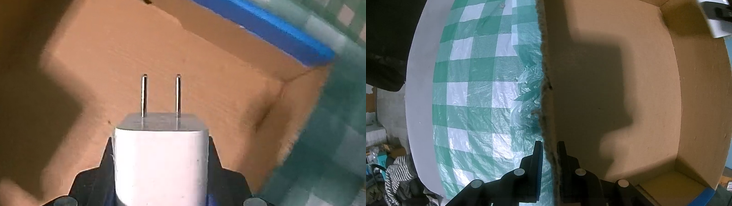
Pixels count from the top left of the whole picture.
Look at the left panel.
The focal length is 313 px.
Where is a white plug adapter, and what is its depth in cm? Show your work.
Position in the image: (158, 196)
Edges: (114, 178), (206, 178)
Size in the image = 206 − 114 = 92 px
Actual size ≈ 2.6 cm
Distance from the camera = focal length × actual size ÷ size in the image = 313 × 2.6 ÷ 92 = 8.8 cm
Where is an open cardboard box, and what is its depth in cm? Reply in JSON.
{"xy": [51, 64], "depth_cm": 26.6}
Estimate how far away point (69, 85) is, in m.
0.259
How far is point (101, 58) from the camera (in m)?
0.257
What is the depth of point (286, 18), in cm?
22.7
